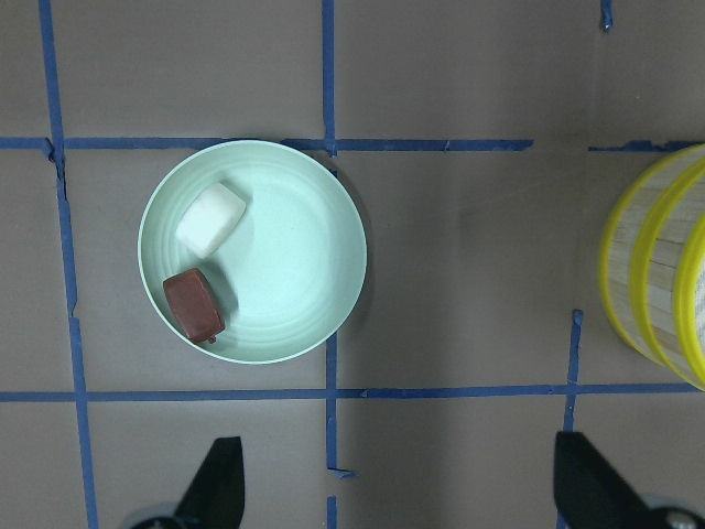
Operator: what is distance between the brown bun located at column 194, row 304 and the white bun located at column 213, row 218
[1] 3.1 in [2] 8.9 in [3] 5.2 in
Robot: 1
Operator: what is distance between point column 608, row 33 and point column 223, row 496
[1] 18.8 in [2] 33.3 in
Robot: 1
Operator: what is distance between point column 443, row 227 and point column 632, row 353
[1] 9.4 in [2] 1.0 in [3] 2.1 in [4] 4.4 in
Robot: 1
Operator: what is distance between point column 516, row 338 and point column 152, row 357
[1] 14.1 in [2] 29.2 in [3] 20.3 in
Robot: 1
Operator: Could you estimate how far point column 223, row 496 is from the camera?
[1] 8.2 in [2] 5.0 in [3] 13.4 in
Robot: 2
